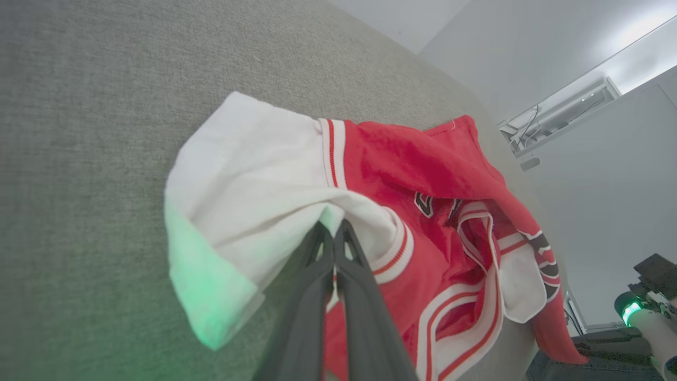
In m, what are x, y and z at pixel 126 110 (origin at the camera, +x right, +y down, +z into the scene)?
(-0.098, -0.034, 0.119)

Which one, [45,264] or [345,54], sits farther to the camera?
[345,54]

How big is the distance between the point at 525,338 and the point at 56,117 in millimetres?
385

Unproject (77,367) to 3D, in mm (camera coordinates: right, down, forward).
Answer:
(-84, 60, 79)

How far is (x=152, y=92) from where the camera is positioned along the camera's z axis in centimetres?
13.0

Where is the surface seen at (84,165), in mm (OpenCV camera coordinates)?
(-101, -7, 100)

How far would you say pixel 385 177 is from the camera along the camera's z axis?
0.621 feet

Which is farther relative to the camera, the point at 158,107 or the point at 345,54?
the point at 345,54

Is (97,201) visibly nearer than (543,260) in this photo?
Yes

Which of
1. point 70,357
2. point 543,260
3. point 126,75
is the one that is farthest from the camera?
point 543,260

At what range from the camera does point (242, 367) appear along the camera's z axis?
10.4 cm

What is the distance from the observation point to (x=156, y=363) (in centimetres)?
9.1

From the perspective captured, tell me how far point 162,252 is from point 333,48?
9.10 inches

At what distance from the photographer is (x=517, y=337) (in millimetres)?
239

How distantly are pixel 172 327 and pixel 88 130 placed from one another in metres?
0.089

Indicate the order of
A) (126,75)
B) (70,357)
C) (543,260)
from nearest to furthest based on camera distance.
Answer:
(70,357)
(126,75)
(543,260)

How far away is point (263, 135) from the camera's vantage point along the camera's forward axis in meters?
0.151

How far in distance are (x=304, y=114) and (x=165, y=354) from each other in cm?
15.1

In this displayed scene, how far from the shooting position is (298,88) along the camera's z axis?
7.69 inches

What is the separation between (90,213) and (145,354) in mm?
56

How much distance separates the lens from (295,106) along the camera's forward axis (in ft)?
0.604

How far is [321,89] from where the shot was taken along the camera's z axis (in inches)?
8.35

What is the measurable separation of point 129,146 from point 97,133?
0.042 ft
